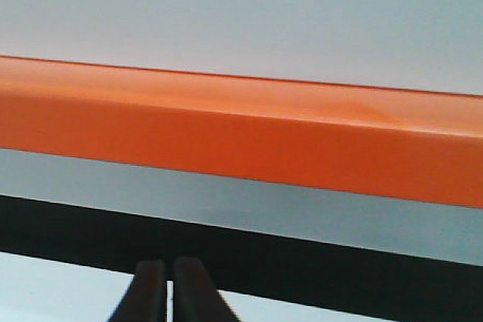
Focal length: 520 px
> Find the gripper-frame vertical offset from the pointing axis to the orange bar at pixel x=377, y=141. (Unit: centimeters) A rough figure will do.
up: 2 centimeters
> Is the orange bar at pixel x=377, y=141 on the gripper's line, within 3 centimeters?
no
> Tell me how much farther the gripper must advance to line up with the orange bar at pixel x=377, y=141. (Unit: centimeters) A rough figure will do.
4 centimeters
